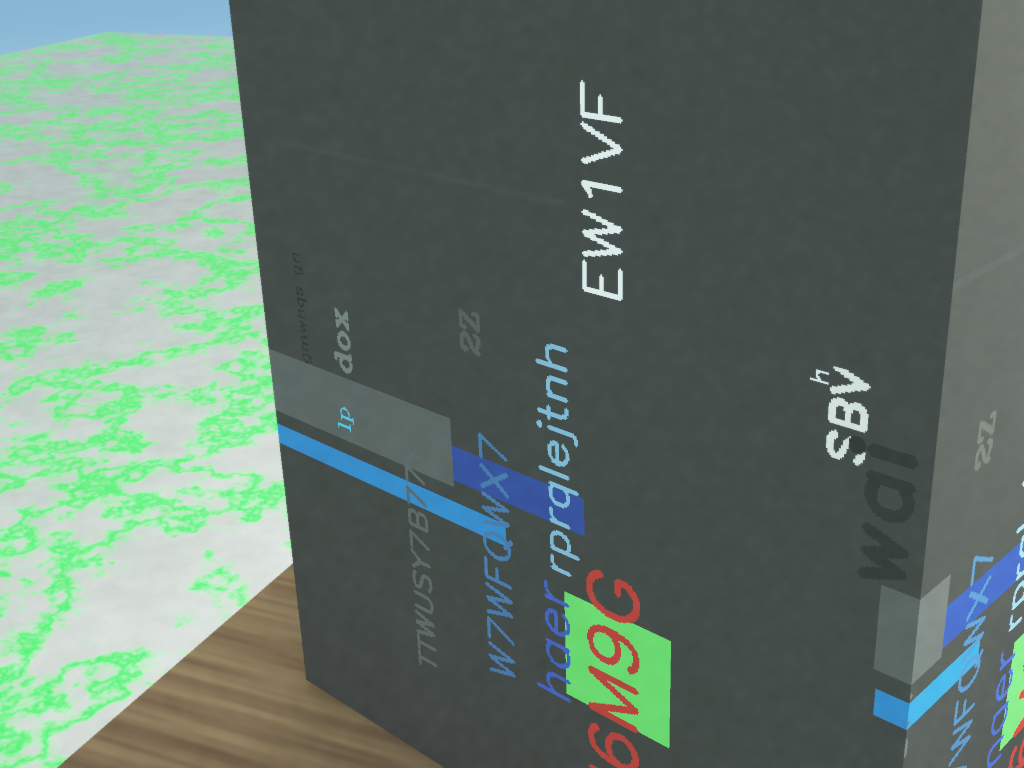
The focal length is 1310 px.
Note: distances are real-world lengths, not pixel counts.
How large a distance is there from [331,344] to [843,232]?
134 millimetres

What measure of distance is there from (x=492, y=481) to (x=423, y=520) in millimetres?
28

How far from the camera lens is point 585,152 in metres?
0.22

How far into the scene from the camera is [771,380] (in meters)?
0.21

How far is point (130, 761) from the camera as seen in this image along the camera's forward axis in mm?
321

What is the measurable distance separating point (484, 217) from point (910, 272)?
8.6 cm

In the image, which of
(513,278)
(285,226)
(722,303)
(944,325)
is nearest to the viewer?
(944,325)

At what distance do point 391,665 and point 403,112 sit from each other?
136 millimetres

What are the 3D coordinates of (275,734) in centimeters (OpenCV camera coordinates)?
(-5.9, 8.8, 32.8)

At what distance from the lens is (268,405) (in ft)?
6.71

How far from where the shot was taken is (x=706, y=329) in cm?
21.5

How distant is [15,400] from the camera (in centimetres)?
209.6

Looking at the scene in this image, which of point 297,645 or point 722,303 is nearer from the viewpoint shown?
point 722,303

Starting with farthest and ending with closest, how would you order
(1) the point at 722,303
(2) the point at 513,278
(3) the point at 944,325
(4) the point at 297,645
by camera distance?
(4) the point at 297,645, (2) the point at 513,278, (1) the point at 722,303, (3) the point at 944,325

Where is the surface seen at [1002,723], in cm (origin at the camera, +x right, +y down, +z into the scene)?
(9.2, 6.4, 24.7)

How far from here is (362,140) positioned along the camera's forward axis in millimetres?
262

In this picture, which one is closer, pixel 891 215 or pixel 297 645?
pixel 891 215

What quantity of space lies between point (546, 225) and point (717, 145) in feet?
0.14

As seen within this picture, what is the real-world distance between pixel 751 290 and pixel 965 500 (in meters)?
0.05

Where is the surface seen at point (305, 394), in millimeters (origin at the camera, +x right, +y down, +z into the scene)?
(-48, 2, 305)

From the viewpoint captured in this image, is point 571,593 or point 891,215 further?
point 571,593

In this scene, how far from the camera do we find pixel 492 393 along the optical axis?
0.846ft

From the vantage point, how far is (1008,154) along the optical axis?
7.26 inches
